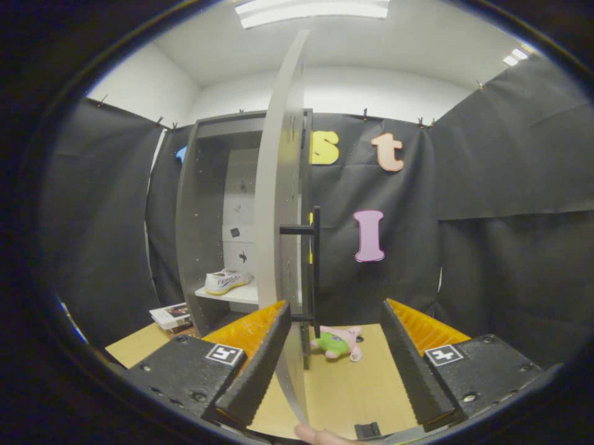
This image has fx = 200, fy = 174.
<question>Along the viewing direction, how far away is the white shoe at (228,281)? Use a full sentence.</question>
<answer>The white shoe at (228,281) lies at roughly 60 centimeters from the camera.</answer>
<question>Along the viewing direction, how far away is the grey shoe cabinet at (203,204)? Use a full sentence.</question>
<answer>The grey shoe cabinet at (203,204) lies at roughly 65 centimeters from the camera.</answer>
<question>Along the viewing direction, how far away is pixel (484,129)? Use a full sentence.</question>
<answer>Pixel (484,129) lies at roughly 45 centimeters from the camera.</answer>
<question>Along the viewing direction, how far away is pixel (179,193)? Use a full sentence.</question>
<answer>Pixel (179,193) lies at roughly 52 centimeters from the camera.</answer>
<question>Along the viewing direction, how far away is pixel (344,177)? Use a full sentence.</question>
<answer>Pixel (344,177) lies at roughly 103 centimeters from the camera.</answer>
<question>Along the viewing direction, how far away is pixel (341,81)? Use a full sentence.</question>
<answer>Pixel (341,81) lies at roughly 115 centimeters from the camera.</answer>
